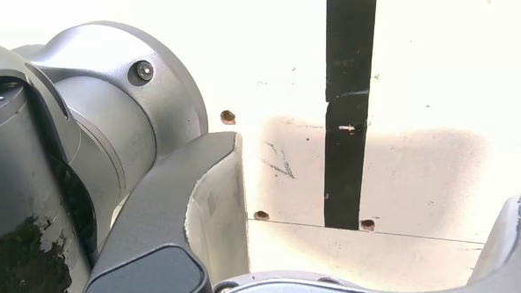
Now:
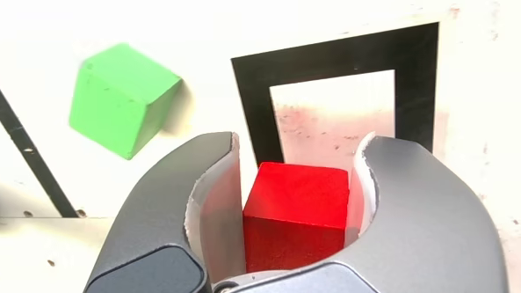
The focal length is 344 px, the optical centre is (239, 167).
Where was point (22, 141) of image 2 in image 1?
[347, 113]
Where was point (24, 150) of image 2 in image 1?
[337, 128]
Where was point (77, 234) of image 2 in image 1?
[332, 250]
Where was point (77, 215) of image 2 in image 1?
[357, 226]
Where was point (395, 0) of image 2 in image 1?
out of view
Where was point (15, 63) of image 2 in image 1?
out of view
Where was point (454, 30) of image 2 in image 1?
out of view
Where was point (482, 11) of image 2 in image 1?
out of view
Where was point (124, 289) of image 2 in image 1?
on the gripper
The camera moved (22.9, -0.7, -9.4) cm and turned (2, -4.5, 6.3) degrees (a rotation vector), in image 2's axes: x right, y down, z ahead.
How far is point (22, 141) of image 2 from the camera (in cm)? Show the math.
In image 1: (347, 113)
Lens distortion: small
With the camera's turn undone = (347, 113) rotated by (-2, 4.5, -6.3) degrees = (371, 111)
Shift in x = 371 − 22 = 349 px
Pixels from centre = 371 − 239 = 132 px
Depth = (focal length × move right − pixels from centre × move ahead) ÷ shift = (344 × 22.9 − 132 × (-9.4)) ÷ 349 = (7877.6 − (-1240.8)) ÷ 349 = 9118.4 ÷ 349 = 26.1 cm
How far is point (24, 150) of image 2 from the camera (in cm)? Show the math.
In image 1: (337, 128)
Lens distortion: small
With the camera's turn undone = (337, 128) rotated by (-2, 4.5, -6.3) degrees = (362, 127)
Shift in x = 362 − 24 = 338 px
Pixels from centre = 362 − 239 = 123 px
Depth = (focal length × move right − pixels from centre × move ahead) ÷ shift = (344 × 22.9 − 123 × (-9.4)) ÷ 338 = (7877.6 − (-1156.2)) ÷ 338 = 9033.8 ÷ 338 = 26.7 cm
